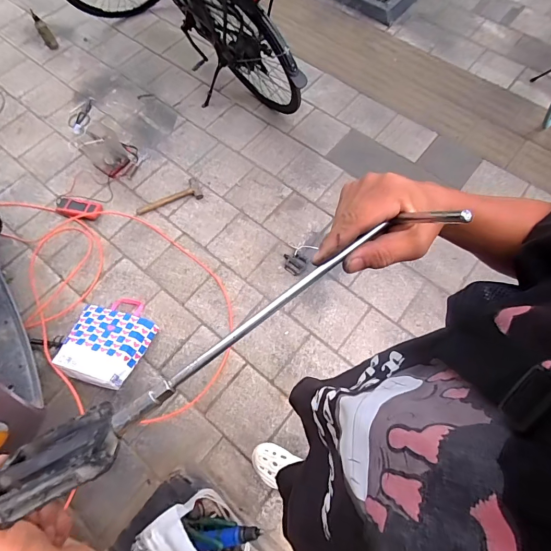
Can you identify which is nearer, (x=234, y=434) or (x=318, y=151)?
(x=234, y=434)

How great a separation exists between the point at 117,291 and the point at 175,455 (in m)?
0.71

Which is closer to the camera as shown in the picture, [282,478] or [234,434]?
[282,478]

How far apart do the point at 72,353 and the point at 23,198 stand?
3.018ft

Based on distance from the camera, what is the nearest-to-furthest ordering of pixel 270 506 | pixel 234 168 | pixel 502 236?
pixel 502 236, pixel 270 506, pixel 234 168

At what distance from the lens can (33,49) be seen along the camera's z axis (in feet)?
6.89

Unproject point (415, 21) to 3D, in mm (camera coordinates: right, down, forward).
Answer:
(822, -1498, 2081)

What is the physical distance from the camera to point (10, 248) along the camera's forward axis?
5.541ft

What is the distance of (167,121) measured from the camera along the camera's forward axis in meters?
1.92

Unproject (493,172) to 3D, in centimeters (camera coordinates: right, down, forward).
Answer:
(105.3, -49.9, 171.4)

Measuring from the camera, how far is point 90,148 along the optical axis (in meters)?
1.78

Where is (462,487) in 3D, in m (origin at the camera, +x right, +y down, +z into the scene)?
(0.107, 0.120, 0.209)

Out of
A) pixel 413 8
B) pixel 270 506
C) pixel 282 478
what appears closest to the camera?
pixel 282 478

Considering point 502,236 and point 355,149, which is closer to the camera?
point 502,236

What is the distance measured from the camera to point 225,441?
4.475 feet

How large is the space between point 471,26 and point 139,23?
1.93 m

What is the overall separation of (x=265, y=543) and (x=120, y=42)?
8.194 feet

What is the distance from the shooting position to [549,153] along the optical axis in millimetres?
1747

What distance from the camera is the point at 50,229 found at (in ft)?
5.64

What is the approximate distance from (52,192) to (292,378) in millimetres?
1450

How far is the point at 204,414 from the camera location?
139.5 cm

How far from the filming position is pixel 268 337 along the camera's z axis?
1.49 meters

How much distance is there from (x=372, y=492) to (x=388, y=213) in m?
0.22
